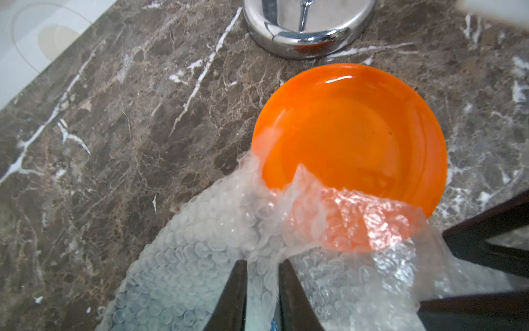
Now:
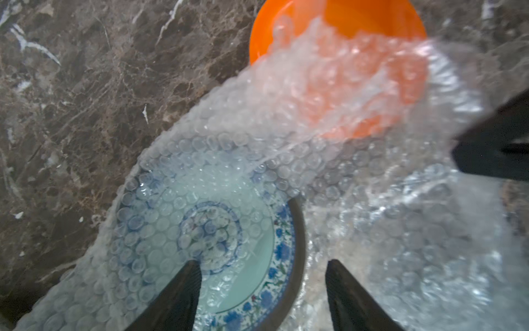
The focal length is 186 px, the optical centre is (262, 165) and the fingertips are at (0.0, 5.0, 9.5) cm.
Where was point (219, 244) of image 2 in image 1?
out of view
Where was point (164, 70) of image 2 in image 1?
[174, 160]
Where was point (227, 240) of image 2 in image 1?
out of view
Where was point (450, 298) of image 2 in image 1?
out of view
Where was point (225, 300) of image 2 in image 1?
out of view
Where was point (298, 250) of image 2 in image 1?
out of view
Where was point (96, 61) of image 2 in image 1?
[118, 151]
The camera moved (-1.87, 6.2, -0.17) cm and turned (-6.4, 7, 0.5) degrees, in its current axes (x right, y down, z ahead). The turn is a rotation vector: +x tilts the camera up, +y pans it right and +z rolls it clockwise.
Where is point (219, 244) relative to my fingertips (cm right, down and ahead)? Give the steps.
Match in image 1: out of view, so can't triangulate
Depth by eye ≈ 14.7 cm
Right of the camera ≈ -3.4 cm
Down from the camera ≈ 5.9 cm
From the fingertips = (right, down, depth) - fingertips = (-3.4, 5.9, 14.7) - (0.0, 5.0, 9.5) = (-3.4, 0.9, 5.2) cm
Between the fingers? no
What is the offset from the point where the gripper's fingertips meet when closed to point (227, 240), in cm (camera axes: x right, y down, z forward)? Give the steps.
Match in image 1: out of view, so can't triangulate
Depth by eye ≈ 14.8 cm
Right of the camera ≈ -2.8 cm
Down from the camera ≈ 5.6 cm
From the fingertips = (right, down, depth) - fingertips = (-2.8, 5.6, 14.8) - (0.0, 5.0, 9.5) = (-2.8, 0.6, 5.3) cm
Between the fingers? no
